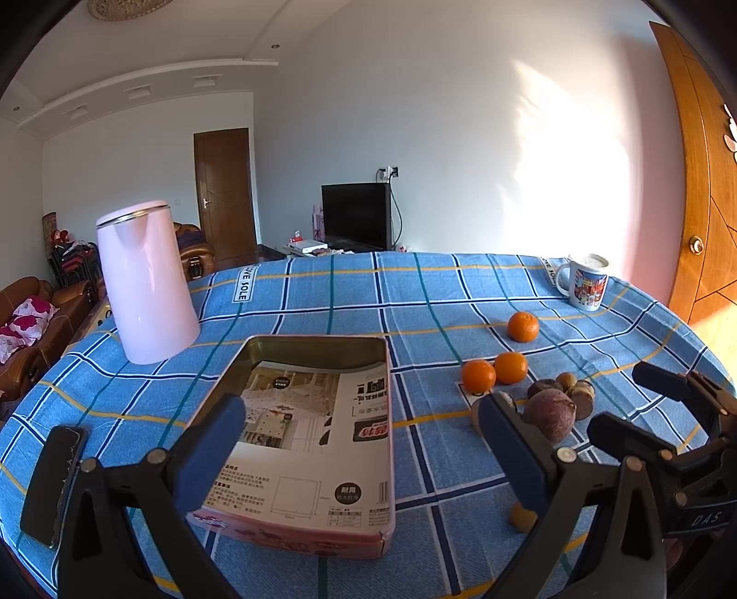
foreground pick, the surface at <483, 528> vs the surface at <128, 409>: surface at <483, 528>
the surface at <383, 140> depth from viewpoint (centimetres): 165.1
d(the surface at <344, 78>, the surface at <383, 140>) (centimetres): 79.5
